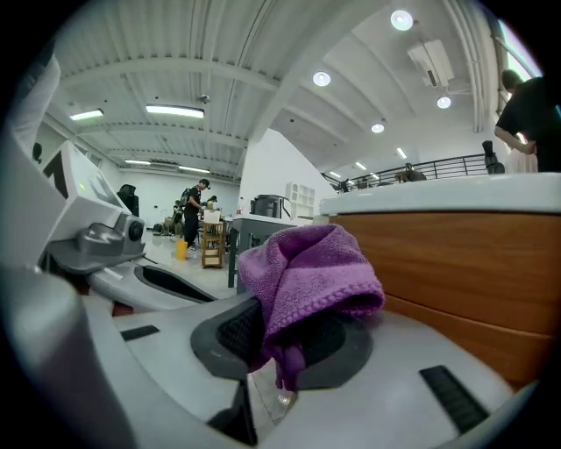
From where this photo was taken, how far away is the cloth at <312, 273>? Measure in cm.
Around 7.9cm

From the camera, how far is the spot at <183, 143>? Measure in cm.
Around 300.9cm

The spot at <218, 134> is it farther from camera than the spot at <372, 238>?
Yes

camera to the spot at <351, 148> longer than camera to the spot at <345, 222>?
Yes

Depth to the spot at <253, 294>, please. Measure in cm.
Around 8.9cm

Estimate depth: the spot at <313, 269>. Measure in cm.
Around 8.3cm

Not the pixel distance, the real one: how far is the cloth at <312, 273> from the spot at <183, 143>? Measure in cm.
Around 483.8cm

